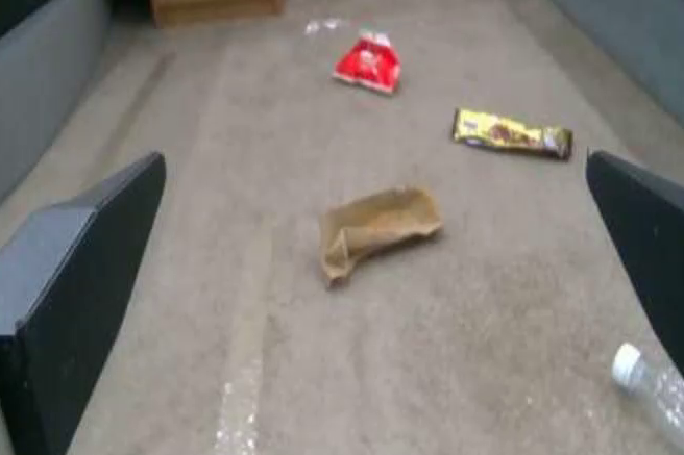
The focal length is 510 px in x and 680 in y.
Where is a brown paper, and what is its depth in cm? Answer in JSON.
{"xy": [376, 226], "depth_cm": 71.7}
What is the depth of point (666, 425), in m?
0.493
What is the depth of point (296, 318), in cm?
65.9
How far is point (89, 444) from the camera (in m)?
0.548
